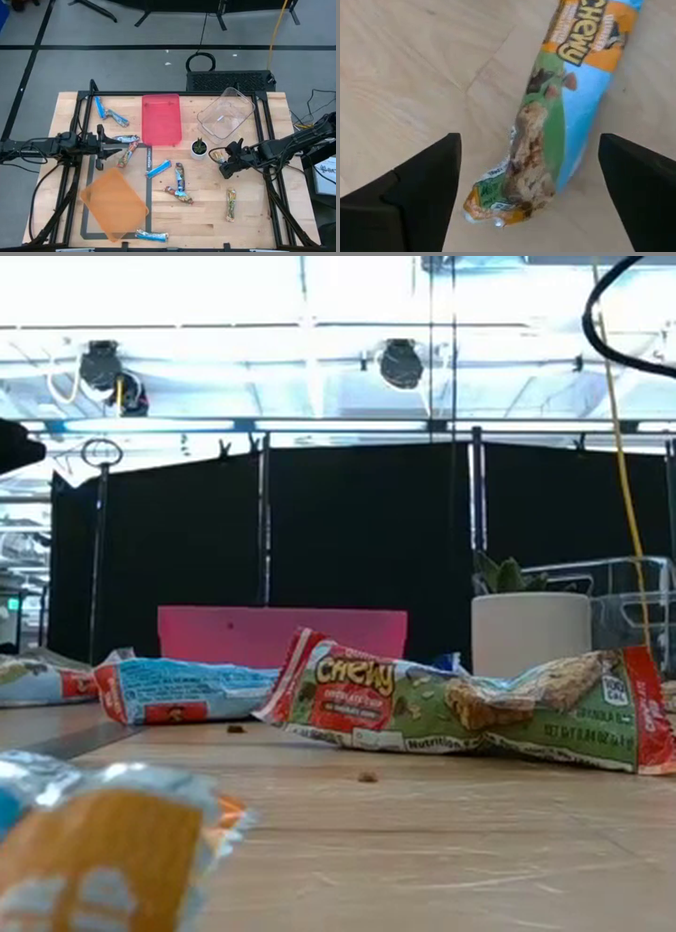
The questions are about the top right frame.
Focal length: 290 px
Project the fingertip-to-orange-ended bar at (563, 89) vector onto the approach axis: how long is it, in cm?

2.3

Relative to the gripper, how far over to the left or right is the orange-ended bar at (563, 89), in cm? Count right as positive.

1.5

Based on the hand-eye camera, up or down to aim at the orange-ended bar at (563, 89)?

up

